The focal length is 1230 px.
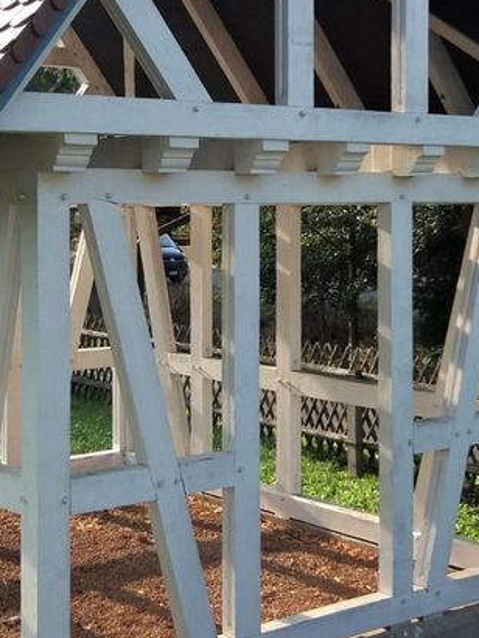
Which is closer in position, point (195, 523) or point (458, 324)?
point (458, 324)

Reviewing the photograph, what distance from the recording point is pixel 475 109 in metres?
7.48

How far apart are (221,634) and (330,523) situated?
9.13ft

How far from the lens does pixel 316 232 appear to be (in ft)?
55.4

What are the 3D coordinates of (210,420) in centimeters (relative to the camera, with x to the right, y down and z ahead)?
(-23, 82, 1007)

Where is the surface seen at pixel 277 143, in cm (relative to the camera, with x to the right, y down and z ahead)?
(19, -88, 613)

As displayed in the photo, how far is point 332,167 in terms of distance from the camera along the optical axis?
6537 millimetres

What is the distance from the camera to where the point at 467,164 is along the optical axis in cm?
717

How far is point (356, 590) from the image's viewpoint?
26.4ft

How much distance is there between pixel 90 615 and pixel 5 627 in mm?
569

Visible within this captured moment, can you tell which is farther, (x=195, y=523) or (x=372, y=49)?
(x=195, y=523)

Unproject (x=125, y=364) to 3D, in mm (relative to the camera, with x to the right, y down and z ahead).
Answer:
(-540, 214, 5830)

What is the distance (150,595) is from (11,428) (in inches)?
96.2

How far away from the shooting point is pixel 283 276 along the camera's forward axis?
9.39 meters

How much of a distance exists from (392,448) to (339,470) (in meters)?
5.73

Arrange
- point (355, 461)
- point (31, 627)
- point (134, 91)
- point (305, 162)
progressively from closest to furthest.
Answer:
point (31, 627), point (305, 162), point (134, 91), point (355, 461)

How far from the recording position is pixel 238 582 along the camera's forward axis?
20.8 feet

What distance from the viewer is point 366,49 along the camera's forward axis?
8.35m

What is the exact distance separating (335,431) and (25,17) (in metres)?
8.48

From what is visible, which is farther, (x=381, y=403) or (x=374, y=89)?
(x=374, y=89)

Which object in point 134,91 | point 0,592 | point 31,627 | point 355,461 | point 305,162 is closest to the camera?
point 31,627

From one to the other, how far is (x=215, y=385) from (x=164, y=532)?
4824 millimetres

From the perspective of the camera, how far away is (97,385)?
1658 centimetres
